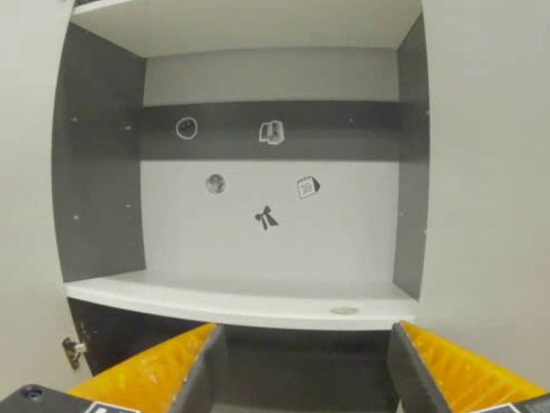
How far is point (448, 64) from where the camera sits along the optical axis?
261 mm

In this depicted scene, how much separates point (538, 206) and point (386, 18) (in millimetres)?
405

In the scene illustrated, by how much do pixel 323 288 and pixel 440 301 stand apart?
30.4 cm

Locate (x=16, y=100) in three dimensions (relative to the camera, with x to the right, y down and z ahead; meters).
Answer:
(-0.323, -0.141, 0.331)

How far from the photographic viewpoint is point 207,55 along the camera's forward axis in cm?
60.1

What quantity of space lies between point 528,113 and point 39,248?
0.523m

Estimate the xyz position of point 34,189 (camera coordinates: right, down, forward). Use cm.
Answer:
(-31.1, -2.0, 38.0)

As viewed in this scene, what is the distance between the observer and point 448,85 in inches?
10.51

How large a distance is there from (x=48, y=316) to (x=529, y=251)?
528 millimetres

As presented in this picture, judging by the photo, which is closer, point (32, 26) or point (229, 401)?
point (32, 26)

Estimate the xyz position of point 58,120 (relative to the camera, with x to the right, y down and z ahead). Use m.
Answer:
(-0.309, -0.132, 0.419)

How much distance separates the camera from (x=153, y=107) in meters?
0.635

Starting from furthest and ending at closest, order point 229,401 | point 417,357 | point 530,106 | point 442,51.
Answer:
point 229,401 > point 442,51 > point 530,106 > point 417,357

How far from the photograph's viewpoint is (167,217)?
2.187 ft

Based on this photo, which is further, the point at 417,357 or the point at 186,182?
the point at 186,182

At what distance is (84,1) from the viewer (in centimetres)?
38.1

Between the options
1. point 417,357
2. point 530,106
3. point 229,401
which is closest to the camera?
point 417,357

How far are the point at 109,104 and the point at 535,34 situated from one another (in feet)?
1.952

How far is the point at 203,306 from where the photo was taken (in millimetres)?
445

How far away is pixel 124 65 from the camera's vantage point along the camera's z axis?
555 millimetres

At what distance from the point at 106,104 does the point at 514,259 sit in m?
0.601

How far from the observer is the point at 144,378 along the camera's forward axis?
10.1 centimetres

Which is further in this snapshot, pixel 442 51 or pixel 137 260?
pixel 137 260
